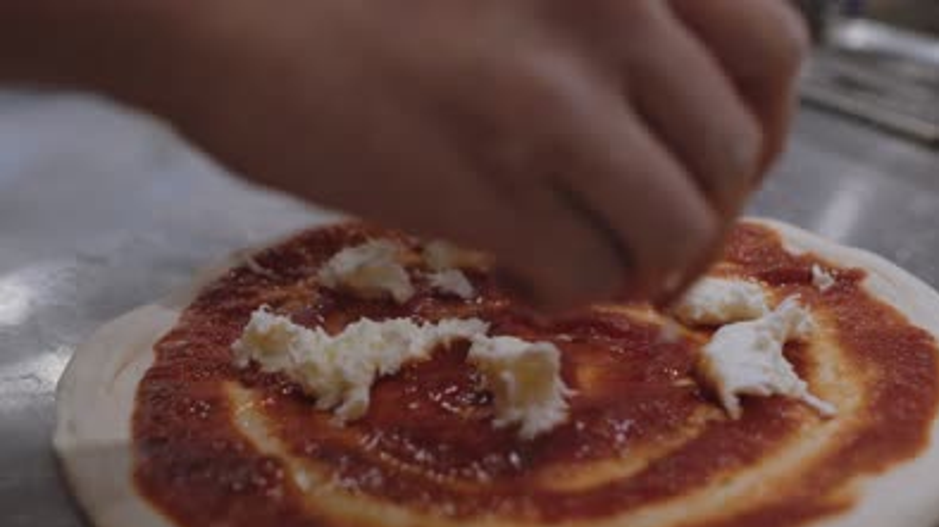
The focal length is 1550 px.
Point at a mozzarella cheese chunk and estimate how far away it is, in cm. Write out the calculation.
Position in the image: (344, 354)
Edges: (234, 358), (487, 330)
Span in pixels = sqrt((487 - 234)^2 + (358 - 330)^2) = 255 px
Real span ≈ 7.0 cm
Distance from the camera = focal length * real span / span in pixels = 1550 * 7.0 / 255 = 42.5 cm
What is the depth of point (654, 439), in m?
0.403
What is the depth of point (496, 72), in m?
0.323
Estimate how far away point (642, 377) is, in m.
0.433
